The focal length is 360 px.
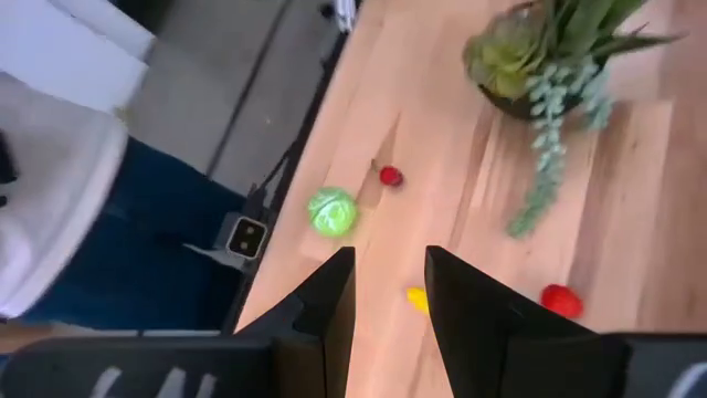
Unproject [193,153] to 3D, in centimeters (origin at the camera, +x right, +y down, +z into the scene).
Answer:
(-100.0, -27.4, 213.3)

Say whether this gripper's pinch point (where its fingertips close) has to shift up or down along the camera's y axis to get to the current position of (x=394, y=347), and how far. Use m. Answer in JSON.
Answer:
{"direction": "down", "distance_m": 0.111}

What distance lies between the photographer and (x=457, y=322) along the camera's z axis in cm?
7.9

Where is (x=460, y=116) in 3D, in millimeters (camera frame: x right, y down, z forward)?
(100, -83, 360)

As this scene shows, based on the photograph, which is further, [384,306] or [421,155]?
[421,155]

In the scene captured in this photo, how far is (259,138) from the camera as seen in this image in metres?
1.863

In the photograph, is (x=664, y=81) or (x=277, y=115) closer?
(x=664, y=81)

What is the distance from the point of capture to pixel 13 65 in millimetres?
2210

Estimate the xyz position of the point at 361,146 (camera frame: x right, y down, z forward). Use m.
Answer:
(0.001, -0.060, 0.413)

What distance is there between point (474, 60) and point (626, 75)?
5.10 inches

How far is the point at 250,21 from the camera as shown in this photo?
2.323 metres

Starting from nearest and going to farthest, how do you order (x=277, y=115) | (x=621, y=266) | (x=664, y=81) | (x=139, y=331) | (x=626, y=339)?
1. (x=626, y=339)
2. (x=621, y=266)
3. (x=664, y=81)
4. (x=139, y=331)
5. (x=277, y=115)

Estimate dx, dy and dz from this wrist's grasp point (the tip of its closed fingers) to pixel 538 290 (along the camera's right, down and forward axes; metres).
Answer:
(0.125, 0.051, 0.164)

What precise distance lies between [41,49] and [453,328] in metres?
3.226

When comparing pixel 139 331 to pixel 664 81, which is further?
pixel 139 331

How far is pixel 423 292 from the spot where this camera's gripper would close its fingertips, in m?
0.216

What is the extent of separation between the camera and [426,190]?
351mm

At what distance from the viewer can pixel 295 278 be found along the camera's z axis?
1.303 ft

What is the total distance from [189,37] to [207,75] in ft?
2.025

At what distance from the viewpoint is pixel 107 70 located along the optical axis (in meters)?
2.612

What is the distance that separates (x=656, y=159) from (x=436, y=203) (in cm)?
17.0

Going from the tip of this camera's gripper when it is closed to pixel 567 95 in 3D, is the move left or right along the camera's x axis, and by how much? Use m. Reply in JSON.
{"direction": "right", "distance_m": 0.138}

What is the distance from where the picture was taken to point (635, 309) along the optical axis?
0.788 feet

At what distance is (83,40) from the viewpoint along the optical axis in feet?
8.170

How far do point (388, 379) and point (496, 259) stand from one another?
13.7cm

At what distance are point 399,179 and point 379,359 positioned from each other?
16.9 cm

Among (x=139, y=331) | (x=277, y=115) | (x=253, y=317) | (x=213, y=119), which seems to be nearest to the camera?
(x=253, y=317)
